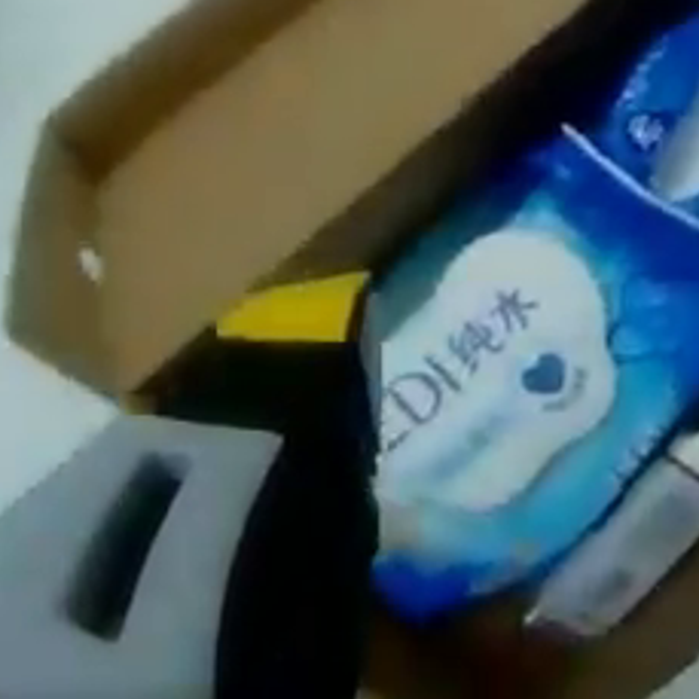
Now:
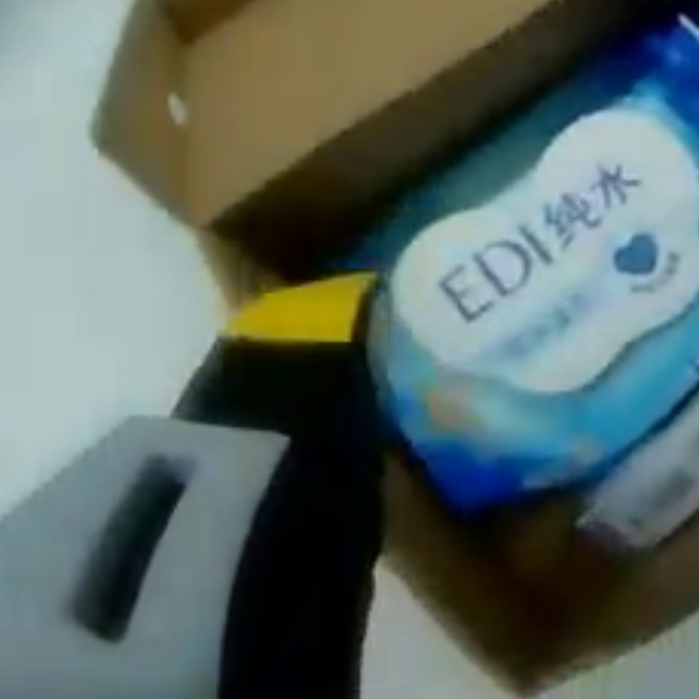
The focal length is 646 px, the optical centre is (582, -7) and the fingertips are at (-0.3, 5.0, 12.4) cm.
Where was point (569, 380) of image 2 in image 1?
[497, 494]
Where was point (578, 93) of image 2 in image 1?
[464, 221]
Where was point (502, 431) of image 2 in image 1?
[441, 543]
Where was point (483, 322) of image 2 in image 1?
[404, 449]
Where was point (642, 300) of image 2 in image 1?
[555, 417]
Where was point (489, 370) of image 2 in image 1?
[417, 493]
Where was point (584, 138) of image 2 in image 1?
[478, 264]
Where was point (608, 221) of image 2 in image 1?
[512, 345]
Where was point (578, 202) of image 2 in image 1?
[479, 330]
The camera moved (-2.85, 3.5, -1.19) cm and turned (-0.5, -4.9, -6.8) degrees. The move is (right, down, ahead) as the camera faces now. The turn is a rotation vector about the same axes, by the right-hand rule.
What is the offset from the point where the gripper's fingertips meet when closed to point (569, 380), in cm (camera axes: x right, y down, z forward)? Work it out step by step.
In image 1: (497, 494)
Lens distortion: too large to triangulate
Depth: about 17.6 cm
Right of the camera: about -0.4 cm
Down from the camera: about 12.1 cm
From the fingertips = (right, down, depth) - fingertips = (-0.4, 12.1, 17.6) - (-0.3, 5.0, 12.4) = (-0.1, 7.1, 5.2) cm
Is that point where the fingertips would close? no
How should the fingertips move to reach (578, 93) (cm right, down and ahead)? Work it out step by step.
In image 1: (464, 221)
Lens distortion: too large to triangulate
Depth: about 22.4 cm
Right of the camera = (x - centre x) * depth / focal length = (578 - 582) * 22.4 / 646 = -0.1 cm
Down from the camera = (y - centre y) * depth / focal length = (93 - (-7)) * 22.4 / 646 = 3.5 cm
From the fingertips = (right, down, depth) - fingertips = (-0.1, 3.5, 22.4) - (-0.3, 5.0, 12.4) = (0.2, -1.5, 10.0) cm
Is that point where the fingertips would close? no
